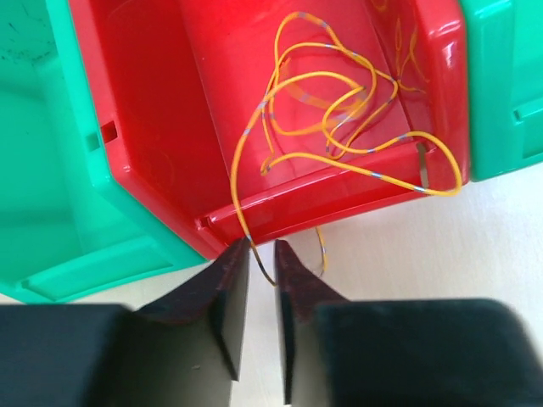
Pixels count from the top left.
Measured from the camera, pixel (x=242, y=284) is 117 millimetres away.
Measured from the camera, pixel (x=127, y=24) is 140 millimetres away.
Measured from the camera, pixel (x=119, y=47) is 130 millimetres away.
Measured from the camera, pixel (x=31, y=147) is 214 millimetres away.
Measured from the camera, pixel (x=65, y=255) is 210 millimetres away.
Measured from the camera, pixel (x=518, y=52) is 93 millimetres away.
